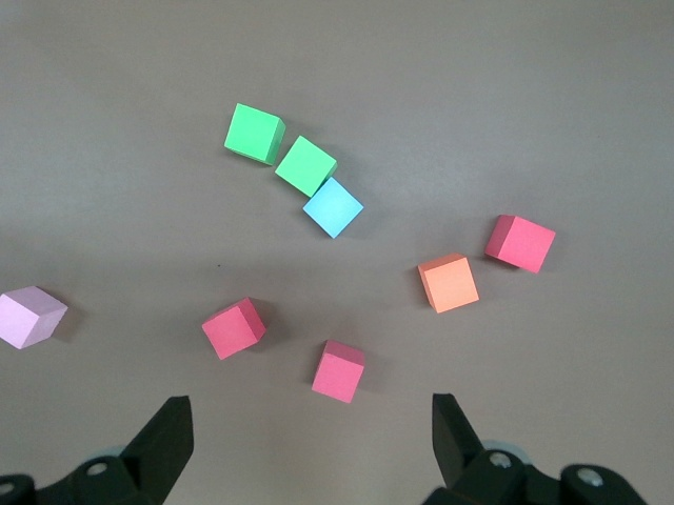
<question>In pixel coordinates with the origin at the top-left and y increasing downward, which has the smaller y value: the pink block at pixel x=342, y=362 or the green block at pixel x=256, y=132?
[A] the pink block
[B] the green block</question>
<answer>B</answer>
<question>Tearing strips off a print of this image starting at its top, which of the pink block at pixel x=342, y=362 or the green block at pixel x=256, y=132 is torn away first?
[A] the pink block
[B] the green block</question>
<answer>B</answer>
